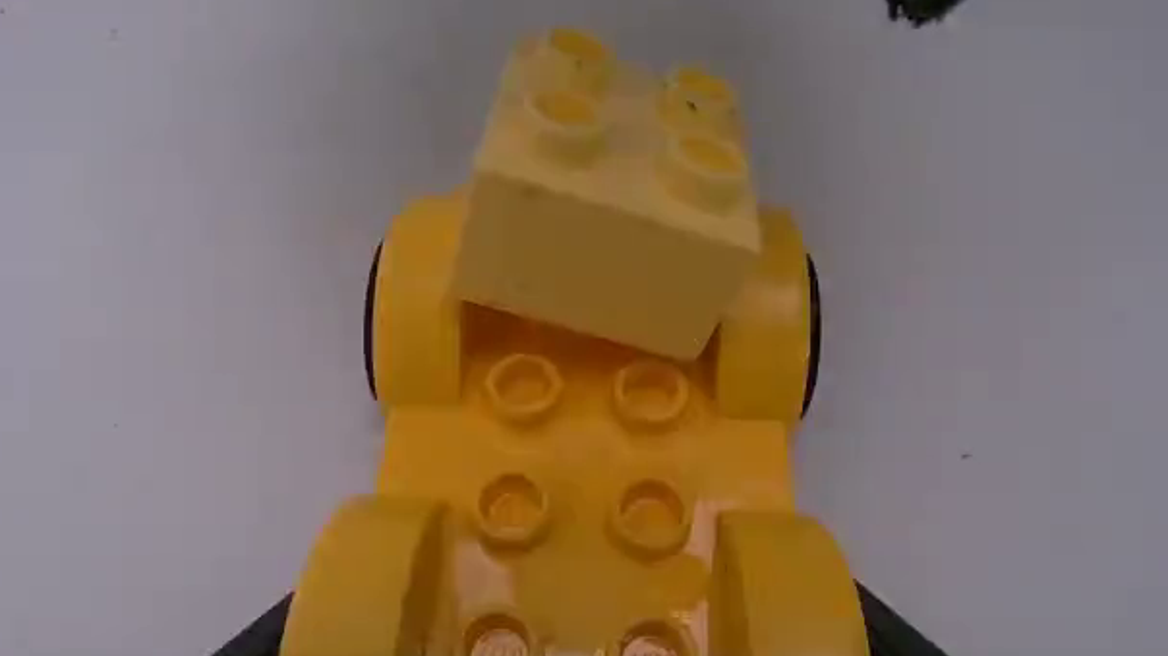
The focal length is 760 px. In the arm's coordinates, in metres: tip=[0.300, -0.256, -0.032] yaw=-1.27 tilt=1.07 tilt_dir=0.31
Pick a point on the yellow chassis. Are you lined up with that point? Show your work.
Yellow chassis: pixel (584, 533)
Spot straight below the gripper: (575, 620)
Offset right in the picture ~ 0.002 m
Offset up in the picture ~ 0.006 m
Picture right, in the arm's axes = (cos(yaw), sin(yaw)) = (cos(-1.27), sin(-1.27)) = (0.296, -0.955)
Picture up, in the arm's axes = (-sin(yaw), cos(yaw)) = (0.955, 0.296)
Move = offset right * picture right + offset up * picture up = 0.002 * (0.296, -0.955) + 0.006 * (0.955, 0.296) = (0.006, 0.000) m
New position = tip + move = (0.300, -0.256) + (0.006, 0.000) = (0.306, -0.256) m
Length of the move = sqrt(0.006**2 + 0.000**2) = 0.006 m
Lined up (within 0.02 m)? 0.006 < 0.02, so yes
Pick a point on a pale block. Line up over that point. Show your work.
Pale block: pixel (604, 262)
Spot straight below the gripper: (575, 620)
Offset right in the picture ~ 0.005 m
Offset up in the picture ~ 0.030 m
Picture right, in the arm's axes = (cos(yaw), sin(yaw)) = (cos(-1.27), sin(-1.27)) = (0.296, -0.955)
Picture up, in the arm's axes = (-sin(yaw), cos(yaw)) = (0.955, 0.296)
Move = offset right * picture right + offset up * picture up = 0.005 * (0.296, -0.955) + 0.030 * (0.955, 0.296) = (0.030, 0.004) m
New position = tip + move = (0.300, -0.256) + (0.030, 0.004) = (0.330, -0.252) m
Length of the move = sqrt(0.030**2 + 0.004**2) = 0.030 m
Lined up before moving (within 0.02 m)? 0.030 >= 0.02, so no
